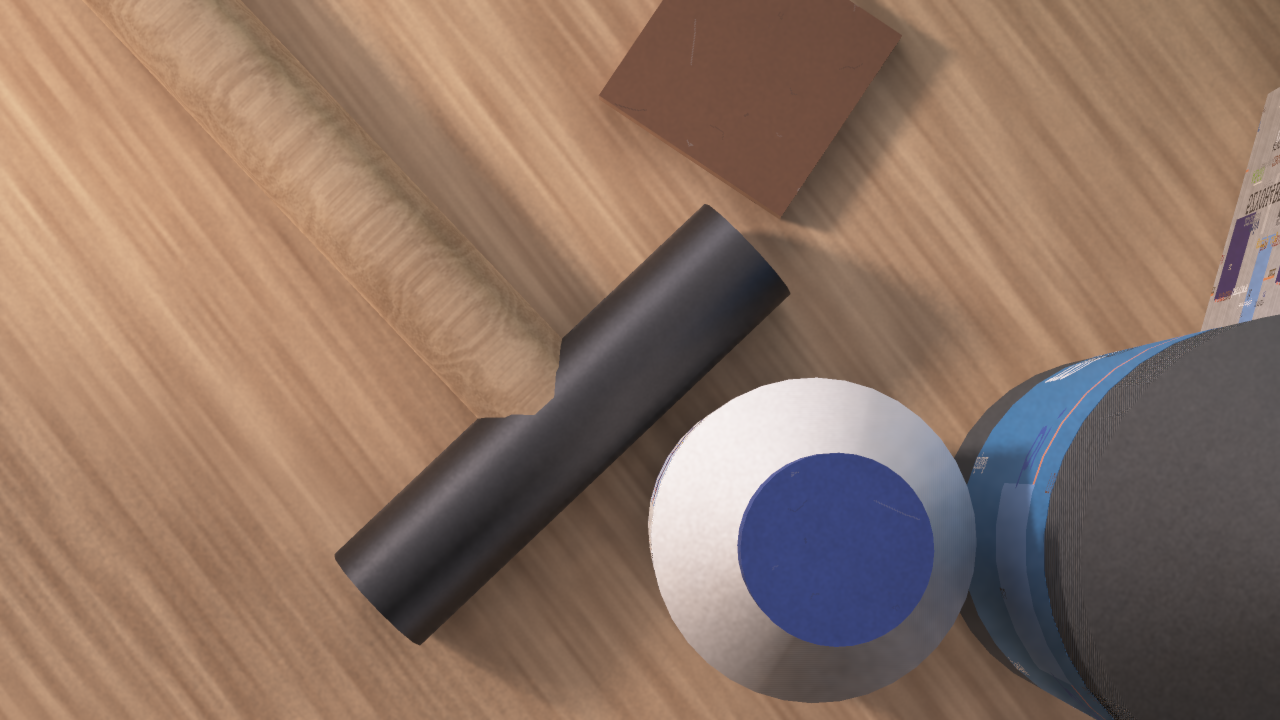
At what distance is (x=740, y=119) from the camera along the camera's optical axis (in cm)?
57.9

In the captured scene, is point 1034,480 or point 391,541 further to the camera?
point 391,541

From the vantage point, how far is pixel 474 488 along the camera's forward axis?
1.823 ft

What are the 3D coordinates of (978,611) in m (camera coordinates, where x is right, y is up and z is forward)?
(0.069, -0.051, 0.539)

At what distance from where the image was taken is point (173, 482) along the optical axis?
0.582 meters

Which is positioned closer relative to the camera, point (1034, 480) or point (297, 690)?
point (1034, 480)

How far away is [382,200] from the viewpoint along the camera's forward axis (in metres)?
0.560

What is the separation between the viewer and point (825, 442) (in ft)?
1.430

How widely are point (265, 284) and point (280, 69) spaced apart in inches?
1.97

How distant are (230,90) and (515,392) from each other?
88 millimetres

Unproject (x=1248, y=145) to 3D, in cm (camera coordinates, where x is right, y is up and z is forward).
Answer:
(13.5, 4.8, 58.5)

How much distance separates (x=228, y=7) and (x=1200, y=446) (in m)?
0.267

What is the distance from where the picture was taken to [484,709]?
1.903 feet

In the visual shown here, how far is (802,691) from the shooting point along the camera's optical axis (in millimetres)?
455

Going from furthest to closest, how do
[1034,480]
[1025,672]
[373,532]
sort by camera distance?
[373,532], [1025,672], [1034,480]

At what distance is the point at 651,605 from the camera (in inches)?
22.88

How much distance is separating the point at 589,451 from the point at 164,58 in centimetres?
12.3
